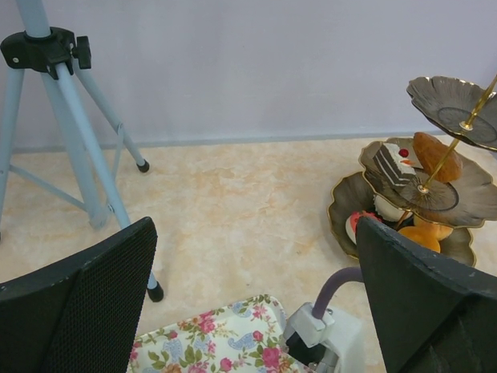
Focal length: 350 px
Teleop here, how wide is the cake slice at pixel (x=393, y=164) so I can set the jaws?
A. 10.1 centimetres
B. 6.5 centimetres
B
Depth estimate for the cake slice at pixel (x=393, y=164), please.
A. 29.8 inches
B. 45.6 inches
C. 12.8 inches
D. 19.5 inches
D
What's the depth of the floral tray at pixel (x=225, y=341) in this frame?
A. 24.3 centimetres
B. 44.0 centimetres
B
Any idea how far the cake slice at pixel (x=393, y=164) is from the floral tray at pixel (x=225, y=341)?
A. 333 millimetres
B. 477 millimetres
A
